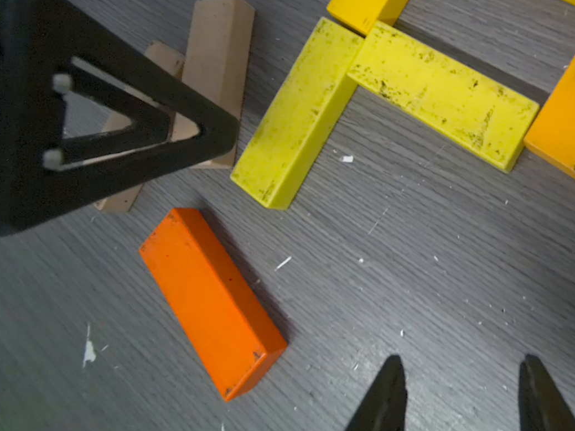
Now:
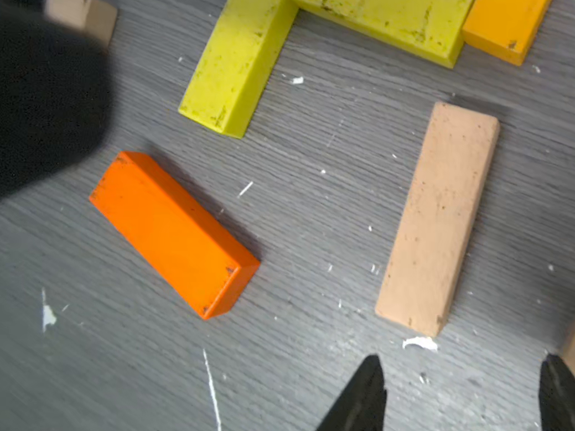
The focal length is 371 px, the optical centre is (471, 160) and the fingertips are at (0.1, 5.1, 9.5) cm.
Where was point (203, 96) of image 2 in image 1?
[255, 167]
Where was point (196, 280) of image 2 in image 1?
[223, 359]
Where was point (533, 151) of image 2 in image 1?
out of view
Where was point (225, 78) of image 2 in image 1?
[278, 151]
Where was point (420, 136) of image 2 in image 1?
[466, 242]
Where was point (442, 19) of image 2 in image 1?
[503, 125]
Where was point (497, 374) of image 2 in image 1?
out of view
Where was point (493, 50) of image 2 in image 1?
[555, 164]
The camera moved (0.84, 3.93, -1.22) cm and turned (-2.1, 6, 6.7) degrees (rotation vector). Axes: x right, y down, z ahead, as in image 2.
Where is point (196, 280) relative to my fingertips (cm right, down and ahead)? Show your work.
Same point in image 1: (223, 359)
Lens distortion: small
With the camera's turn undone = (223, 359) rotated by (2.1, -6, -6.7) degrees = (195, 387)
Parallax in y = 387 - 280 = 107 px
Pixels from centre = 387 - 160 = 227 px
Depth = (focal length × move down - pixels from centre × move ahead) / parallax = (371 × 3.93 - 227 × (-1.22)) / 107 = (1458.03 - (-276.94)) / 107 = 1734.97 / 107 = 16.2 cm
Right of the camera ≈ -12.0 cm
Down from the camera ≈ 4.9 cm
Offset = (right, down, depth) - fingertips = (-12.0, 4.9, 16.2) - (0.1, 5.1, 9.5) = (-12.1, -0.2, 6.7) cm
Between the fingers? no
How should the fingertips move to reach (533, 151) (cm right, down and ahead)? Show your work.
Same point in image 1: out of view, so can't triangulate
Depth by eye ≈ 16.7 cm
Right of the camera = (x - centre x) × depth / focal length = (533 - 471) × 16.7 / 371 = 2.8 cm
Down from the camera = (y - centre y) × depth / focal length = (151 - 160) × 16.7 / 371 = -0.4 cm
Offset = (right, down, depth) - fingertips = (2.8, -0.4, 16.7) - (0.1, 5.1, 9.5) = (2.7, -5.5, 7.2) cm
Between the fingers? no
